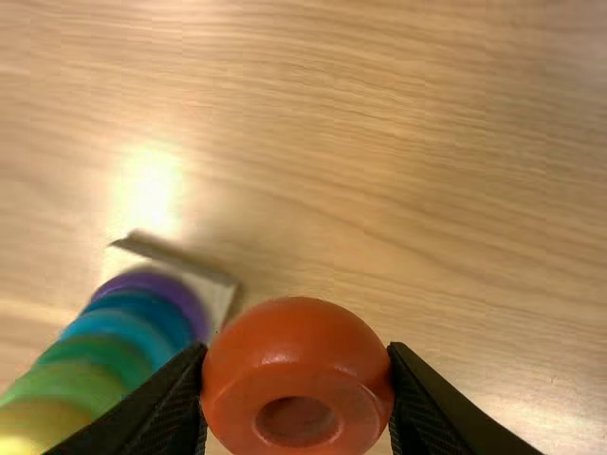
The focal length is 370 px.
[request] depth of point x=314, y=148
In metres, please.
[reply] 0.230 m.
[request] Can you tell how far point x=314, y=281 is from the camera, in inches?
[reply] 9.9 in.
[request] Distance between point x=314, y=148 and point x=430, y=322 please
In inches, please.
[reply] 5.7 in.
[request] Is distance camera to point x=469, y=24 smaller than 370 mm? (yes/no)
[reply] Yes.
